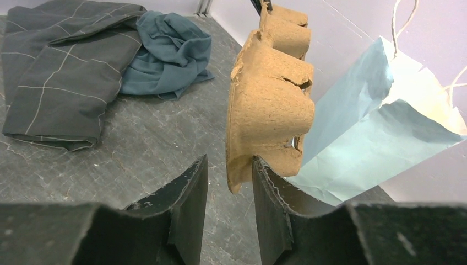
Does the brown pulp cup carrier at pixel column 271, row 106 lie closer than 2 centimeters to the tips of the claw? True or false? False.
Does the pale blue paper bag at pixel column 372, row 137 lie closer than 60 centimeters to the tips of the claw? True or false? True.
